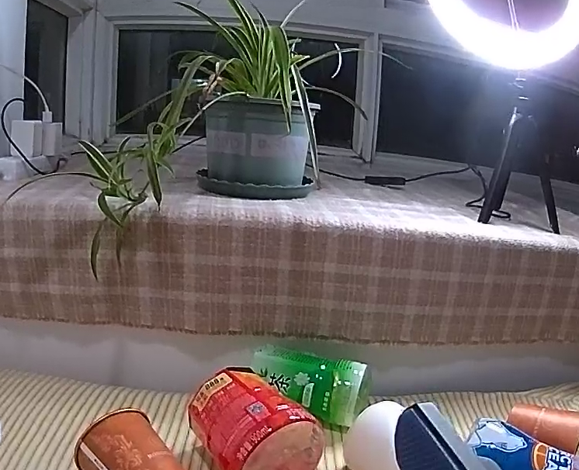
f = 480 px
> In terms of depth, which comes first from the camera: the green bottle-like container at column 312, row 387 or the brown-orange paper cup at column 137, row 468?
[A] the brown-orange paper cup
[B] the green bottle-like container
A
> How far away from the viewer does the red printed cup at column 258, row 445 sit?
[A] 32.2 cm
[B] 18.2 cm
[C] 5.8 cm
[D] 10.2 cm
A
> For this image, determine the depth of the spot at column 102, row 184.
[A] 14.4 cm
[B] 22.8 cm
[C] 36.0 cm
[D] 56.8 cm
D
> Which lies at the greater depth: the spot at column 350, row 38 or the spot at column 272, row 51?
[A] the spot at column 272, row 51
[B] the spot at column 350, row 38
B
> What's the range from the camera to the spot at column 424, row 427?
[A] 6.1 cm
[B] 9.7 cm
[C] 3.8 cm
B
